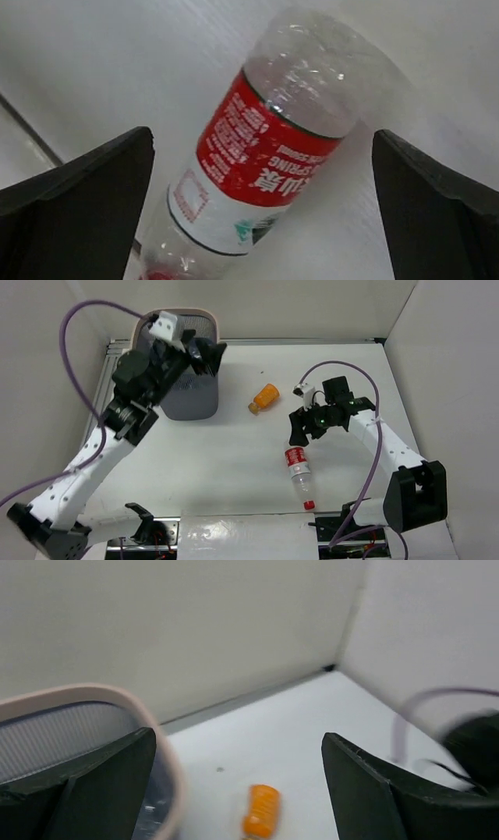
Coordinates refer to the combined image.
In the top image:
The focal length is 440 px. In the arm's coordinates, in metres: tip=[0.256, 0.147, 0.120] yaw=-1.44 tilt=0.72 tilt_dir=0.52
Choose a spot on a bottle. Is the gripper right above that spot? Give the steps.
Bottle: pixel (273, 163)
Spot straight below the gripper: (302, 101)
Gap right in the picture ≈ -0.012 m
Gap up in the picture ≈ -0.030 m
Picture right, in the arm's axes = (cos(yaw), sin(yaw)) = (cos(-1.44), sin(-1.44)) = (0.130, -0.991)
Picture up, in the arm's axes = (-sin(yaw), cos(yaw)) = (0.991, 0.130)
Move = gap right × picture right + gap up × picture up = -0.012 × (0.130, -0.991) + (-0.030) × (0.991, 0.130) = (-0.031, 0.008) m
Target = tip + move = (0.256, 0.147) + (-0.031, 0.008) = (0.225, 0.155) m
Distance to move = √((-0.031)² + 0.008²) = 0.032 m
Lined up (within 0.02 m)? 0.032 ≥ 0.02, so no
